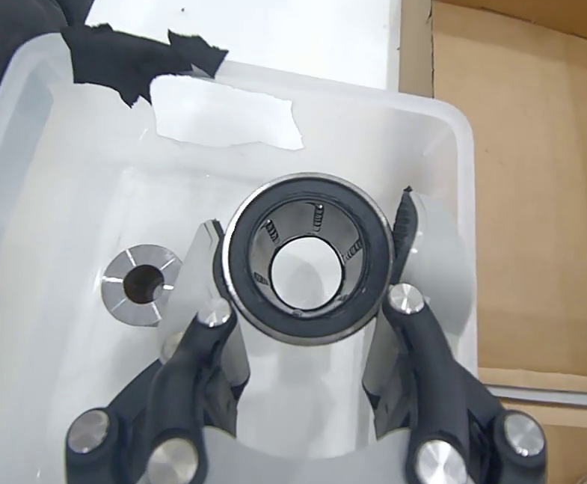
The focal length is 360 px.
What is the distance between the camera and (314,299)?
22.8cm

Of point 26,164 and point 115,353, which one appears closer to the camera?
point 26,164

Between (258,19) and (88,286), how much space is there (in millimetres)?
233

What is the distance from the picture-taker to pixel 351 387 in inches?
8.54

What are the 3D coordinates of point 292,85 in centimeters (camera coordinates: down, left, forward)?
(-6.8, 0.1, 15.4)

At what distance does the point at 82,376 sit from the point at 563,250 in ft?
1.07

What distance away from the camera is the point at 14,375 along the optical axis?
0.19m

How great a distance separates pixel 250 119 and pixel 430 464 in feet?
0.53

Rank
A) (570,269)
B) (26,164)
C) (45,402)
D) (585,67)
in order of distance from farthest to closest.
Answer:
(585,67) > (570,269) > (45,402) > (26,164)

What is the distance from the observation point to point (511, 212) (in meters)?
0.25

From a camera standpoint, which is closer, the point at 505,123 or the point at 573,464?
the point at 573,464

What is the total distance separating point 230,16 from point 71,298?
23.5 centimetres

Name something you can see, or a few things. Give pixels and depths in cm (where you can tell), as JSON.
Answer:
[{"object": "clear bin", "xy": [6, 155]}, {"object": "small silver collet", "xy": [140, 287], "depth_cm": 18.1}]

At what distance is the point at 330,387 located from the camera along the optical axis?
21.6 centimetres

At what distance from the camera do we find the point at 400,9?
29.6 centimetres

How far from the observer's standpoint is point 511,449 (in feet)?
0.22

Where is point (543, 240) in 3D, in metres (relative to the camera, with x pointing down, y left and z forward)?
(0.000, -0.184, 0.248)

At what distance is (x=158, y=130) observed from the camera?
0.20 m
